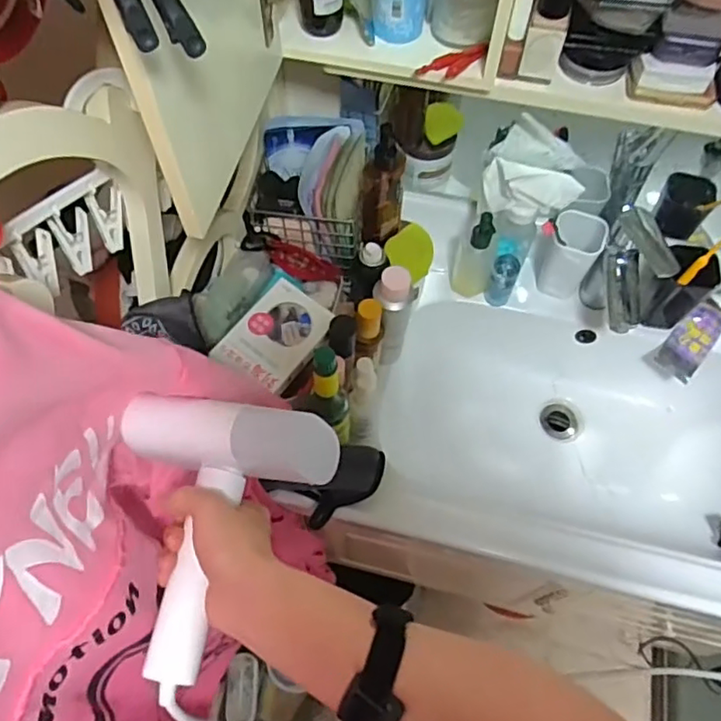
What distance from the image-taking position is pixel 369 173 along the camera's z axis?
28.95 inches

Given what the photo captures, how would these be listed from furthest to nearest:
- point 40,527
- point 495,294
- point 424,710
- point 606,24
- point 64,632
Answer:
point 495,294
point 606,24
point 64,632
point 40,527
point 424,710

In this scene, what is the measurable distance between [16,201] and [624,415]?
86.1 cm

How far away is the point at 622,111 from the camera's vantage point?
0.58m

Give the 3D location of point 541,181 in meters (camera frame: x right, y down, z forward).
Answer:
(0.234, -0.232, 0.786)

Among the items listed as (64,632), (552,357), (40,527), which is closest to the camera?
(40,527)

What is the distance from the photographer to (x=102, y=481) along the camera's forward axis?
19.39 inches

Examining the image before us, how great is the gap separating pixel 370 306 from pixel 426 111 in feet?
1.21

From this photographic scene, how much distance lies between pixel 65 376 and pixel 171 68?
0.21 m

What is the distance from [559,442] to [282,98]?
64.5cm

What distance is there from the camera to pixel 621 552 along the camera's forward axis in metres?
0.77

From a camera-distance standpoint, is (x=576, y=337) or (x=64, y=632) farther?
(x=576, y=337)

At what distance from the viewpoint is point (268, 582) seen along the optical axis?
0.41m

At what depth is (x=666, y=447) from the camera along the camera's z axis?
3.022 ft

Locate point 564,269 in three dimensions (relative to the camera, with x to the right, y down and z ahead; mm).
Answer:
(293, -130, 872)

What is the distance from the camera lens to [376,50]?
0.62 m

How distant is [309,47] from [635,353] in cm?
63.7

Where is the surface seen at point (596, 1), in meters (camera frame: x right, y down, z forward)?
(0.209, -0.318, 0.539)

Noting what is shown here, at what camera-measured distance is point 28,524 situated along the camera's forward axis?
0.37 meters

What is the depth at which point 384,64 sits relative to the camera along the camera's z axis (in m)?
0.62

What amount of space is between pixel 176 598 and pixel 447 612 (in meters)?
1.22

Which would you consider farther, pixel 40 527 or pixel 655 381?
pixel 655 381
